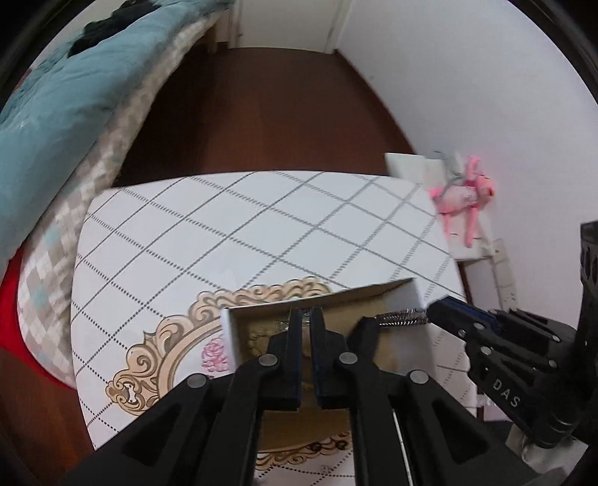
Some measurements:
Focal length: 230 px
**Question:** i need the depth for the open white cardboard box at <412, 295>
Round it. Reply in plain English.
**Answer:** The z-distance from the camera to the open white cardboard box at <412, 295> is 21 cm.

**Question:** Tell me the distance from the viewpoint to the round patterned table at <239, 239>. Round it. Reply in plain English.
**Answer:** The distance between the camera and the round patterned table at <239, 239> comes out to 26 cm.

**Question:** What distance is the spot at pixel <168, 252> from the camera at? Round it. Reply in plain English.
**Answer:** From the lens, the spot at pixel <168, 252> is about 23 cm away.

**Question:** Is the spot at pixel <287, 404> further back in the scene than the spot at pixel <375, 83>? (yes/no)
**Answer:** no

